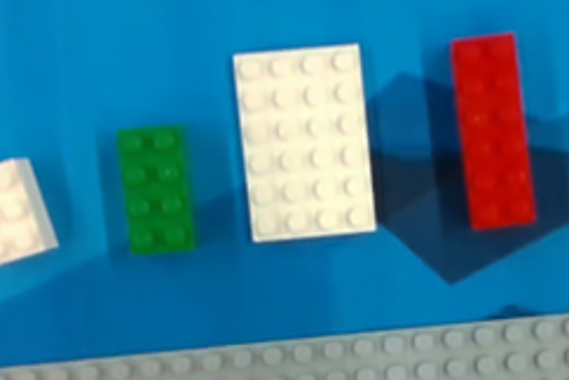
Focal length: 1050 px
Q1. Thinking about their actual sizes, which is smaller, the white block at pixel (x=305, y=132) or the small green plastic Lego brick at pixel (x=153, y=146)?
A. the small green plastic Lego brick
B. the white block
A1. A

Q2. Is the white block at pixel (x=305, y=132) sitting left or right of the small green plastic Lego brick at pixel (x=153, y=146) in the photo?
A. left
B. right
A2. B

